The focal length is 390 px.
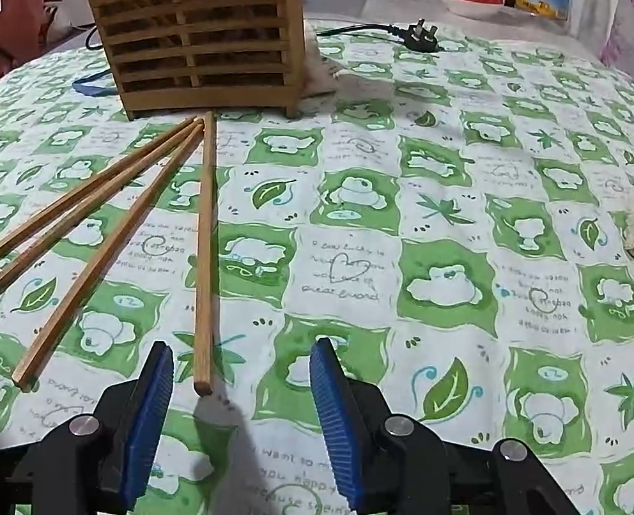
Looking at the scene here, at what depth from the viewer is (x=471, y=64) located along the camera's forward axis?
34.1 cm

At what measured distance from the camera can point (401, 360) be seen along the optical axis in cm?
14.1

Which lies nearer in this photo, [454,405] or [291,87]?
[454,405]

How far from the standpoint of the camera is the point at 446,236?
183 millimetres

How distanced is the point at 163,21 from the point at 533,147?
272 millimetres

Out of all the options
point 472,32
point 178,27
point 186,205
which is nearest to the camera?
point 186,205

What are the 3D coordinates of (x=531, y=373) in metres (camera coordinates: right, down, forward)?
(0.087, 0.045, 0.135)

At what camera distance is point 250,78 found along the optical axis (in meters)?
0.257

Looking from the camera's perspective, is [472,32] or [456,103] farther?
[472,32]

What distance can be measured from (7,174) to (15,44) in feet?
6.304

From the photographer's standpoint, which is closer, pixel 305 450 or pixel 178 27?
pixel 305 450

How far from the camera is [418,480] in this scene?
0.064 meters

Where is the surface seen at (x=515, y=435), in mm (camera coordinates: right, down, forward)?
(75, 63, 119)

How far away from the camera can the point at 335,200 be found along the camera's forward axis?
202 millimetres

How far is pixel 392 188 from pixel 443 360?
0.329ft

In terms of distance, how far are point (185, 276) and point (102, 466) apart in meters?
0.116

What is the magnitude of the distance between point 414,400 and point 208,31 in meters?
0.251

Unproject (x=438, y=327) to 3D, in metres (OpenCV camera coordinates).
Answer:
(0.049, 0.027, 0.150)

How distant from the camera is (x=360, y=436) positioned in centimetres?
7.9

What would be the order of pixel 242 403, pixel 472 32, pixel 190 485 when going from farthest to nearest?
pixel 472 32, pixel 242 403, pixel 190 485

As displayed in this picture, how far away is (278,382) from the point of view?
136 millimetres

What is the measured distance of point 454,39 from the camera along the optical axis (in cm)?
38.3

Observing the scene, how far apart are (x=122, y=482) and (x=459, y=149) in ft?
0.797
